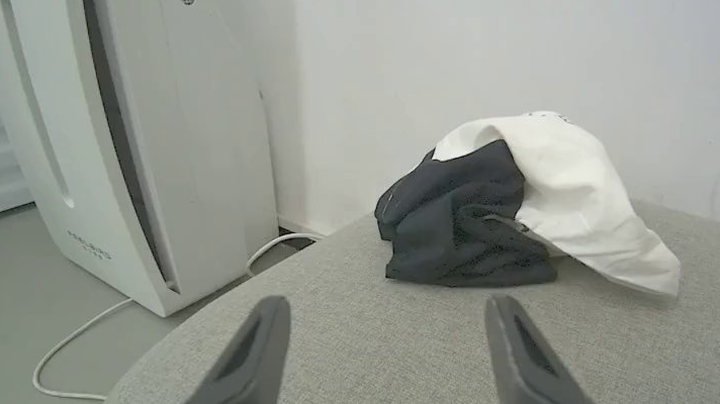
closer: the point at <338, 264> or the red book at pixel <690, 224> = Not visible.
the garment at pixel <513, 197> → the point at <252, 225> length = 85.5 cm.
